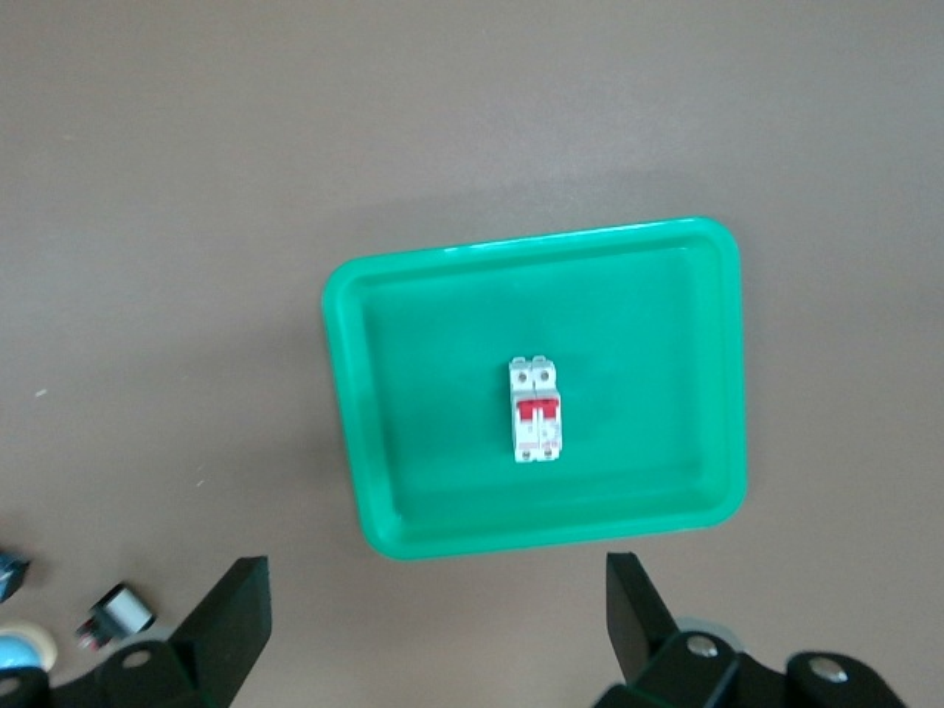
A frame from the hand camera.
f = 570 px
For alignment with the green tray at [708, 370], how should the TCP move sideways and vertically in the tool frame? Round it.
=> right: 8 in and up: 0 in
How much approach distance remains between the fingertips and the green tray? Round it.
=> approximately 13 in
